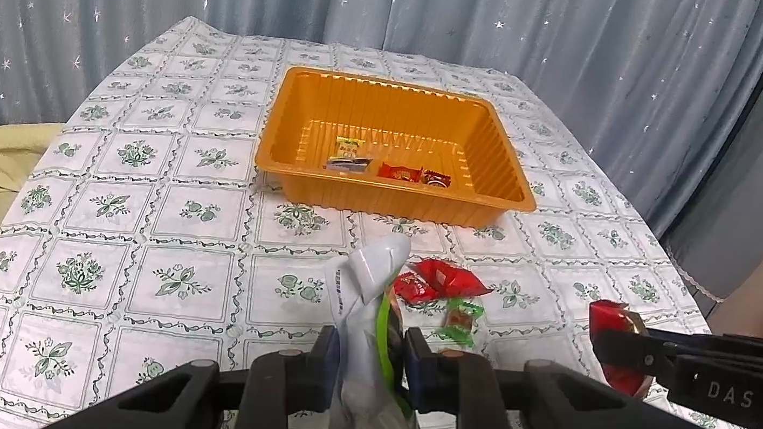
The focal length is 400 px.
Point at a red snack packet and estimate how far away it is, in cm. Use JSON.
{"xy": [453, 282], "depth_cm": 32.6}
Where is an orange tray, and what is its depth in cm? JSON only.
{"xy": [405, 124], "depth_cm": 51.7}
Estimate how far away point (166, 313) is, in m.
0.281
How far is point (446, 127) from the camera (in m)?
0.521
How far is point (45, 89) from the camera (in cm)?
71.4
